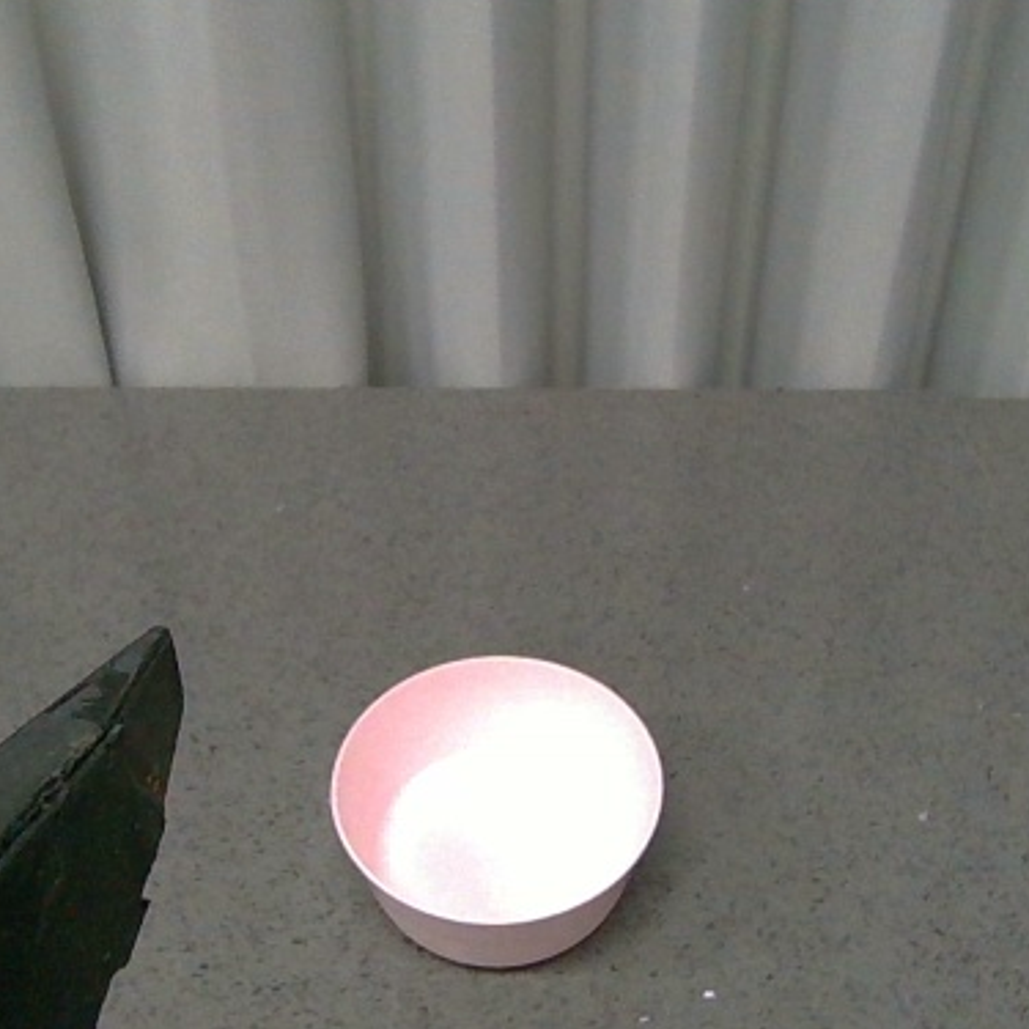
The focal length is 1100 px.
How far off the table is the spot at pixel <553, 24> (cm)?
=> Approx. 23.0 centimeters
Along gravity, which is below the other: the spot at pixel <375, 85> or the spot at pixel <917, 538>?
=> The spot at pixel <917, 538>
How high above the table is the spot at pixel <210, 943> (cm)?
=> Approx. 0.0 centimeters
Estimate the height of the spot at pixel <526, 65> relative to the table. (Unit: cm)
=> Approx. 21.0 centimeters
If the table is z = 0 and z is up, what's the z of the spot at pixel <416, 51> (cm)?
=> Approx. 21.9 centimeters
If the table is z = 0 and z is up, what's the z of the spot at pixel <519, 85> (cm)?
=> Approx. 19.9 centimeters
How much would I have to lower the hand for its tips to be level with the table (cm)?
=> Approx. 29.3 centimeters
